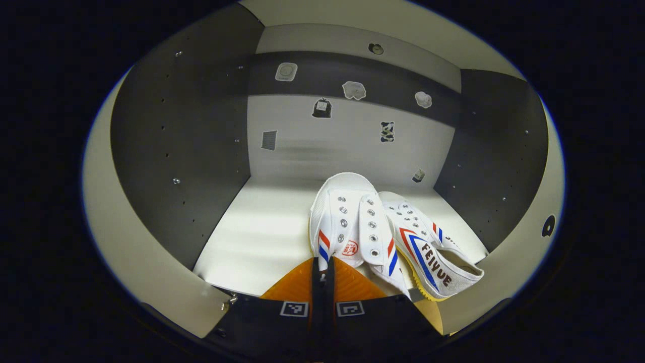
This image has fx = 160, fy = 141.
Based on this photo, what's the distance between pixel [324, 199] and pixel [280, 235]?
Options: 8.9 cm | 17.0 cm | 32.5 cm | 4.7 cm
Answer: 8.9 cm
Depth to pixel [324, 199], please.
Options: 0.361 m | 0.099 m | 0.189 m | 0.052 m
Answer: 0.189 m
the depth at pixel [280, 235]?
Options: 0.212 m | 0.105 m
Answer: 0.212 m
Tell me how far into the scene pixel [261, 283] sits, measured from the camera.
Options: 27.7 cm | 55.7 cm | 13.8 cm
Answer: 13.8 cm
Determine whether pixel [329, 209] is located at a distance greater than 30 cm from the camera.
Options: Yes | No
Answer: No
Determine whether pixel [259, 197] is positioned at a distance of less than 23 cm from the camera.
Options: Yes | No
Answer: No
